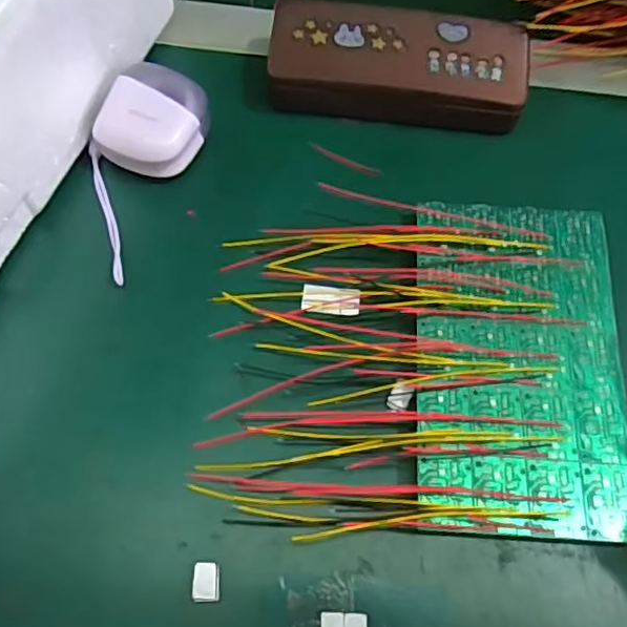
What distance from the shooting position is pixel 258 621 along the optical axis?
10.75 inches

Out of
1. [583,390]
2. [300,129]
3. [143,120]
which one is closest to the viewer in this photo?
[583,390]

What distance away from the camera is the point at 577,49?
1.325 ft

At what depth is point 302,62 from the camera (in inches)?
14.46

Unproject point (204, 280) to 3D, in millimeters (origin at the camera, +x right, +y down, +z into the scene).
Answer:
(-58, -17, 337)

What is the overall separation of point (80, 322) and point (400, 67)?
0.230 m

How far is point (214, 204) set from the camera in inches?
14.23

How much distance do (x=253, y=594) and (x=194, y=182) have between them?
22.6 centimetres

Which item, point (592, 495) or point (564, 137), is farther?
point (564, 137)

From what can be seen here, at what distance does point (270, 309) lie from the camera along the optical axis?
331 millimetres

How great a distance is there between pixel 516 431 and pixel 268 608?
14.0 centimetres

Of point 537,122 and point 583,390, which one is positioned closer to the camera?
point 583,390

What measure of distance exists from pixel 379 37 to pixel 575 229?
0.157 meters

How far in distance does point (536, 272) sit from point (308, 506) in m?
0.170

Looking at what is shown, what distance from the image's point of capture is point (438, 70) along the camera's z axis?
363 mm

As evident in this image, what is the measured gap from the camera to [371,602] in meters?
0.276

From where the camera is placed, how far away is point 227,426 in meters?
0.305

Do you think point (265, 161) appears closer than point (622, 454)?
No

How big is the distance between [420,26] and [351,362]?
205 mm

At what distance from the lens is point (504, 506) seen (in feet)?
0.924

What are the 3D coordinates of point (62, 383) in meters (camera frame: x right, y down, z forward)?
(-0.126, 0.035, 0.315)

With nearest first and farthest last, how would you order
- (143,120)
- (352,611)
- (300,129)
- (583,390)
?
(352,611)
(583,390)
(143,120)
(300,129)

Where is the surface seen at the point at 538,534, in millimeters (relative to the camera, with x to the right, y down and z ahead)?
(101, 99, 277)
